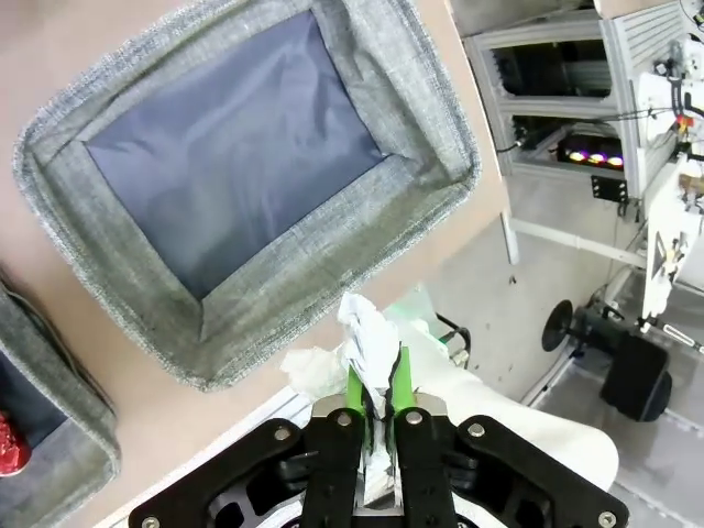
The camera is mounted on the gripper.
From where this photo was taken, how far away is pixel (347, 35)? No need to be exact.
From where the picture was taken, pixel (347, 35) is about 11 in away.
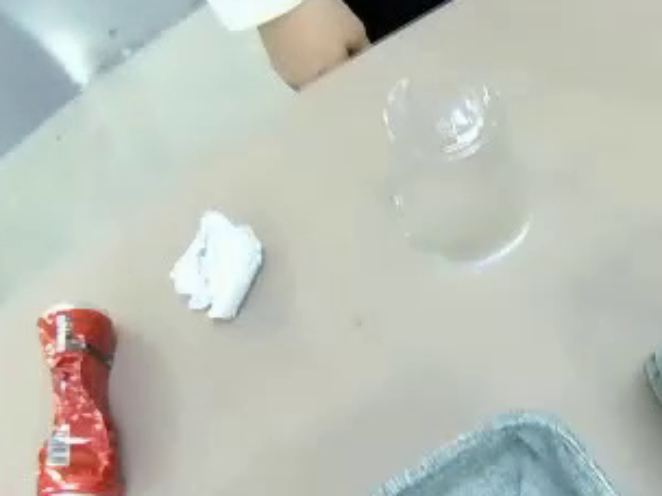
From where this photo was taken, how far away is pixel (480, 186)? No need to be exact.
From where the picture was taken, pixel (480, 186) is about 17 in away.
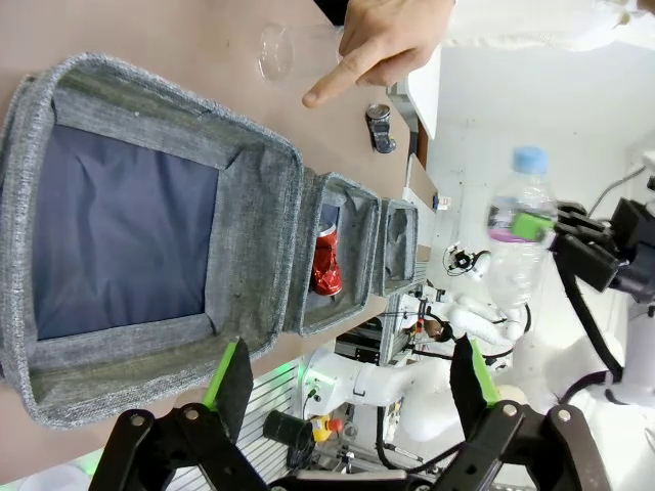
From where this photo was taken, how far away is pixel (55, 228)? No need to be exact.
From where the picture was taken, pixel (55, 228) is about 9 in away.
